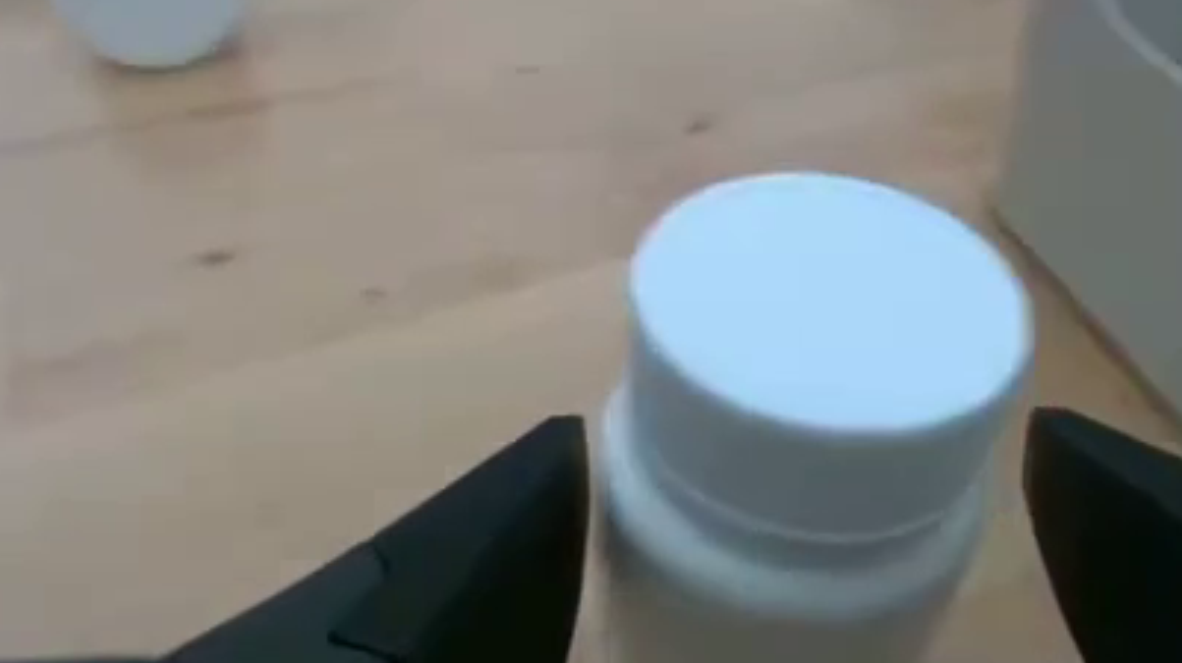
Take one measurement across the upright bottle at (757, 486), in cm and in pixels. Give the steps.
Actual span: about 3.8 cm
Endpoints: (594, 450), (980, 536)
Apparent span = sqrt((980 - 594)^2 + (536 - 450)^2) = 395 px
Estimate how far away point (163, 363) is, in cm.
15.8
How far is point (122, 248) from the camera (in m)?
0.178
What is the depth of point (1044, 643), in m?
0.134
